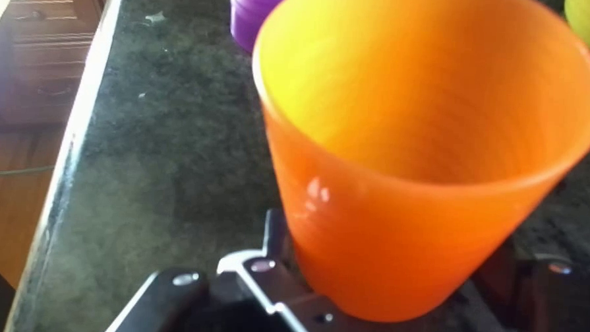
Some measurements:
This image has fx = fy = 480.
**Estimate the true distance between point (16, 325) and point (303, 309).**
11 cm

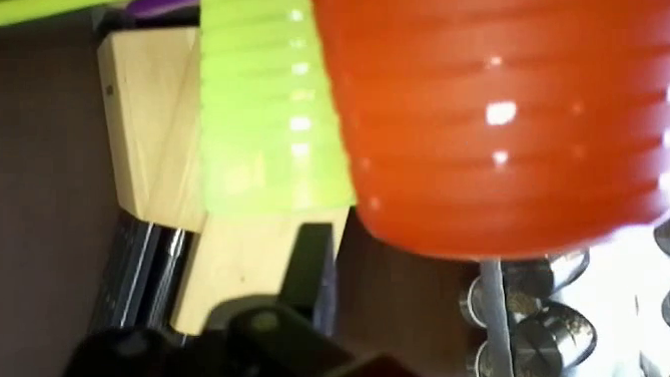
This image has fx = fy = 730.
**Estimate the true distance between point (225, 141) and point (26, 367).**
41 cm

